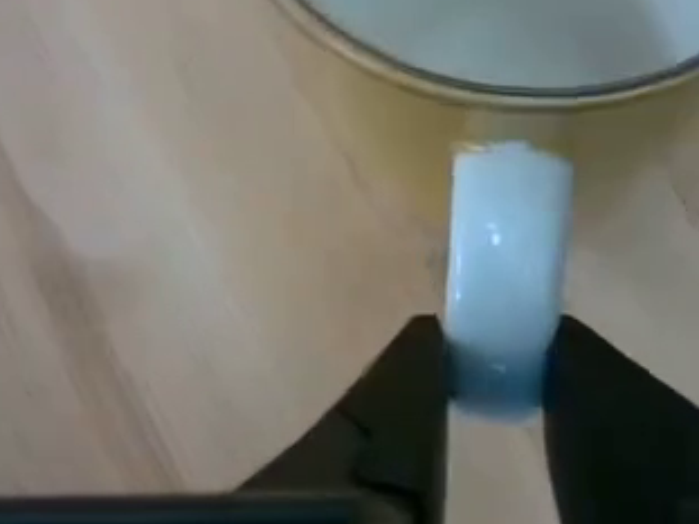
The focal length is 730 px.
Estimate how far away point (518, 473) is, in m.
0.216
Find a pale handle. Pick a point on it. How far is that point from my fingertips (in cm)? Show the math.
Where the fingertips would meet: pixel (506, 353), depth ≈ 11.0 cm
Pale handle: pixel (511, 176), depth ≈ 9.8 cm
Ahead = object depth - fingertip depth = 9.8 - 11.0 = -1.2 cm
Right of the fingertips ≈ 0.0 cm
Down from the fingertips ≈ -2.6 cm
Straight-line distance = sqrt(ahead^2 + right^2 + down^2) = sqrt((-1.2)^2 + 0.0^2 + (-2.6)^2) = 2.9 cm
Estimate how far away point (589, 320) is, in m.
0.233
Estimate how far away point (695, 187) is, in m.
0.254
